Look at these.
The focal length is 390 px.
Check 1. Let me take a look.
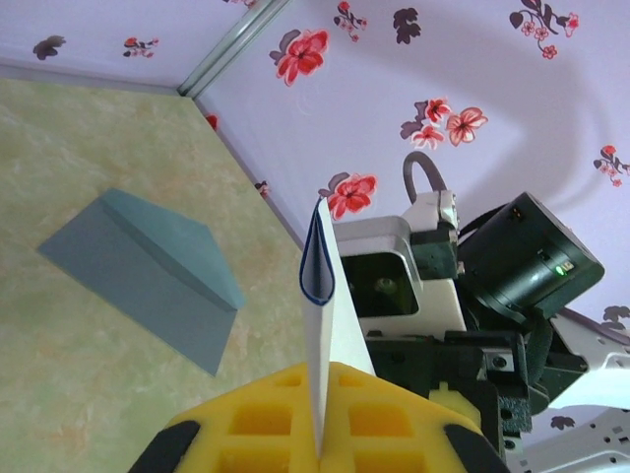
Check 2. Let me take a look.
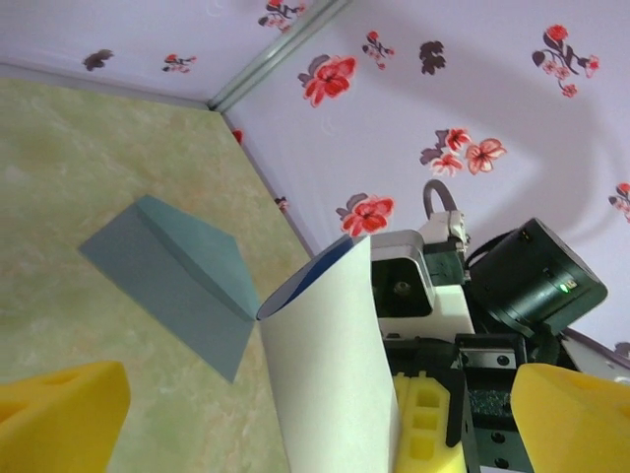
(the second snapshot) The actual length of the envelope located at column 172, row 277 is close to 21.9 cm.
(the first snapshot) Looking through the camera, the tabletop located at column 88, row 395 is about 32.0 cm away.
